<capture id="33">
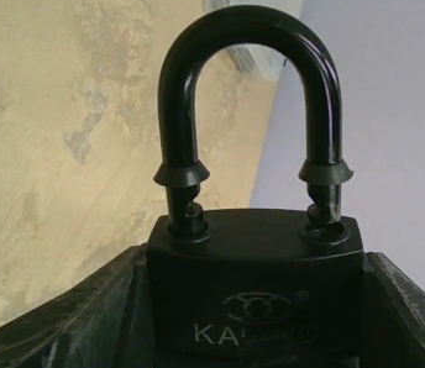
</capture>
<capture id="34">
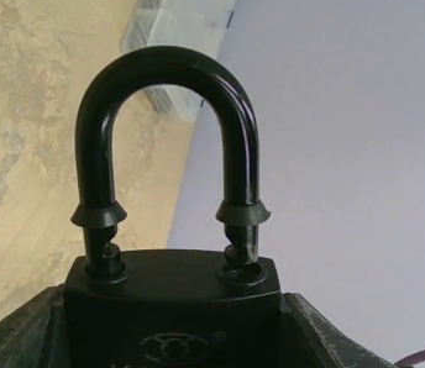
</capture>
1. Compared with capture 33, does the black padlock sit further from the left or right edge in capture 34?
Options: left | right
right
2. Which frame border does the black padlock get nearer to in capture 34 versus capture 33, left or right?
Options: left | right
left
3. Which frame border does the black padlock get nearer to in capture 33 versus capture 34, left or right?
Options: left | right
right
